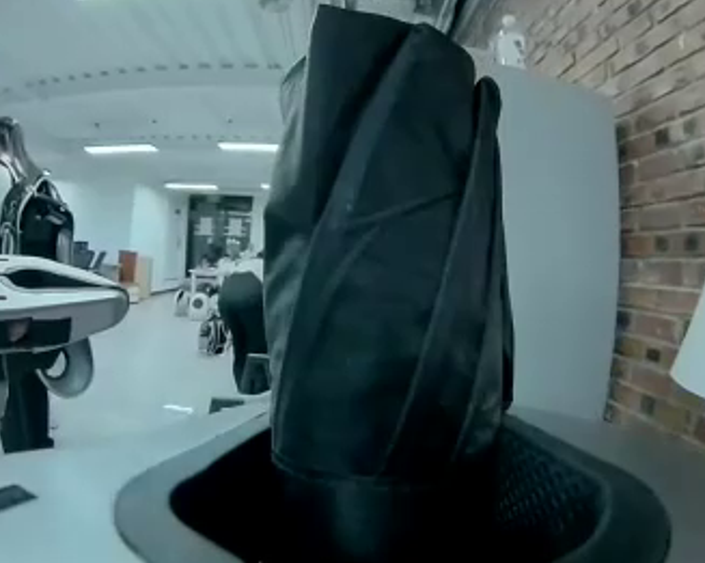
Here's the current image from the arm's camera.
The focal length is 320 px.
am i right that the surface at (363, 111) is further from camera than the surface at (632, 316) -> No.
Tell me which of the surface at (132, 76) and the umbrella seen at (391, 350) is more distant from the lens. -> The surface at (132, 76) is more distant.
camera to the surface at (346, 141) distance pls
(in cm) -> 7.7 centimetres.
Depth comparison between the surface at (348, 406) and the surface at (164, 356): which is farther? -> The surface at (164, 356) is the more distant one.
